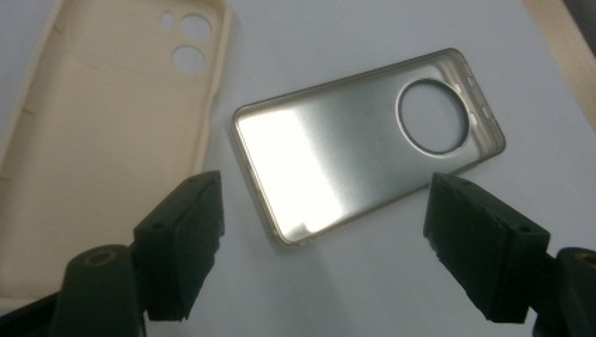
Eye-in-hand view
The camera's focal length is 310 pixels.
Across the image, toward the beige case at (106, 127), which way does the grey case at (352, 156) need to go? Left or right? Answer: left
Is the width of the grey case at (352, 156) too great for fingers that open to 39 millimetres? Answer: yes
